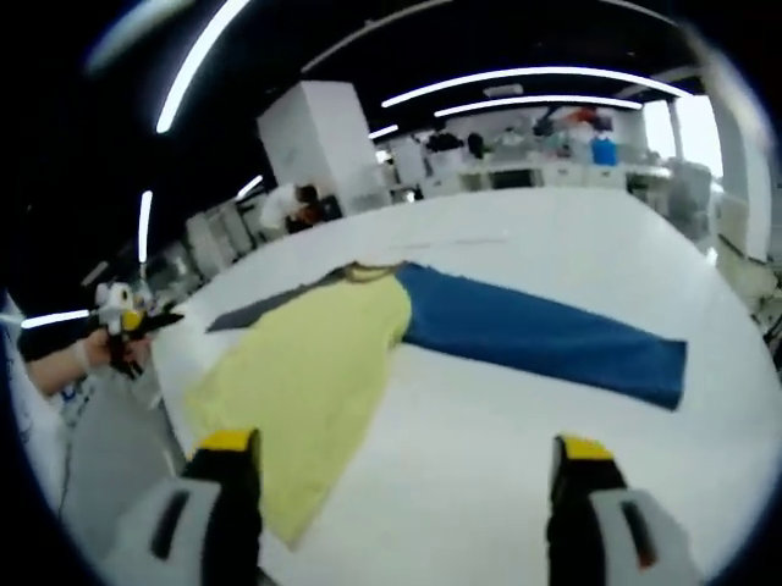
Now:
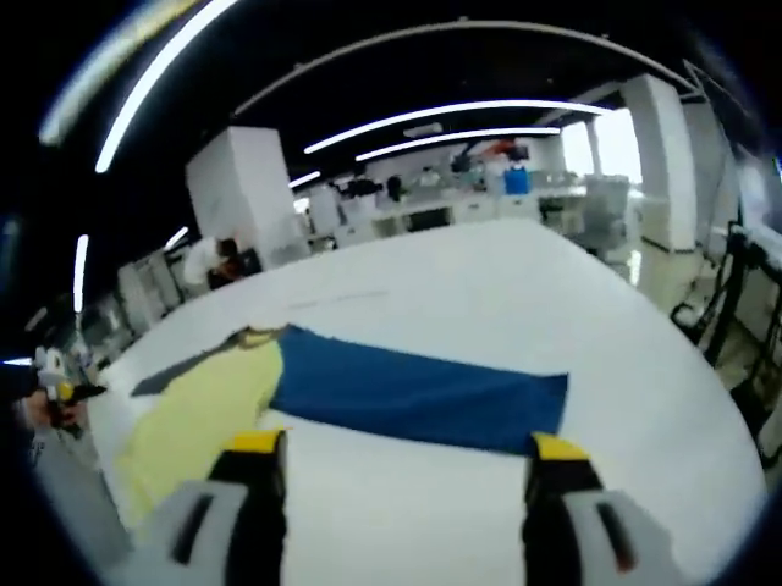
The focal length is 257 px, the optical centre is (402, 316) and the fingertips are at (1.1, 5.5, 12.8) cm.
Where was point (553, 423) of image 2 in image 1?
[677, 384]
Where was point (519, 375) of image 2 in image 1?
[647, 334]
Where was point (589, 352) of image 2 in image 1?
[702, 325]
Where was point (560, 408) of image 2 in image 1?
[681, 372]
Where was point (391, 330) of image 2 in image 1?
[522, 275]
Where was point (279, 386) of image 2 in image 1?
[411, 320]
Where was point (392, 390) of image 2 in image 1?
[541, 331]
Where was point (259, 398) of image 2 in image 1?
[392, 331]
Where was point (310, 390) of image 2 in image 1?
[451, 325]
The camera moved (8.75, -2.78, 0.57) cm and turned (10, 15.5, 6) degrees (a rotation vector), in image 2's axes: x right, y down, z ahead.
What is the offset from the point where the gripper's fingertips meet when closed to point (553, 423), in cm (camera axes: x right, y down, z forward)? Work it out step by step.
Same point in image 1: (677, 384)
Lens distortion: too large to triangulate
Estimated depth ≈ 16.8 cm
Right of the camera ≈ 12.1 cm
Down from the camera ≈ 8.6 cm
From the fingertips = (right, down, depth) − fingertips = (12.1, 8.6, 16.8) − (1.1, 5.5, 12.8) = (11.0, 3.1, 4.0) cm
Would closing now pinch that exact spot? no
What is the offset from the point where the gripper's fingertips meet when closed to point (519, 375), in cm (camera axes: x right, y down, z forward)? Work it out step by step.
Same point in image 1: (647, 334)
Lens distortion: too large to triangulate
Estimated depth ≈ 22.6 cm
Right of the camera ≈ 11.4 cm
Down from the camera ≈ 5.7 cm
From the fingertips = (right, down, depth) − fingertips = (11.4, 5.7, 22.6) − (1.1, 5.5, 12.8) = (10.3, 0.2, 9.8) cm
Would closing now pinch that exact spot? no
